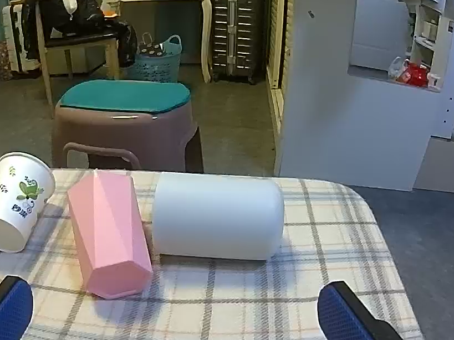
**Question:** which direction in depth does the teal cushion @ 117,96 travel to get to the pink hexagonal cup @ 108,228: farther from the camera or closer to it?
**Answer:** closer

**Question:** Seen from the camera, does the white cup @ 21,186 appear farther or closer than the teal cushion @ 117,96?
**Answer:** closer

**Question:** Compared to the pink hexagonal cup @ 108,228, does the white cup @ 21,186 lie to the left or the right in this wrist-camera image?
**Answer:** left

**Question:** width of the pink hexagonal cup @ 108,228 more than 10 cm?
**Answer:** no

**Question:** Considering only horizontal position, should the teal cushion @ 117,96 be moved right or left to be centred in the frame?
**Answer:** right

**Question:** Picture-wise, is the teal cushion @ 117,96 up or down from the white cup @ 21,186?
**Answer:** up

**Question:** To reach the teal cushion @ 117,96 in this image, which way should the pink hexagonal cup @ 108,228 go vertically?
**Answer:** up

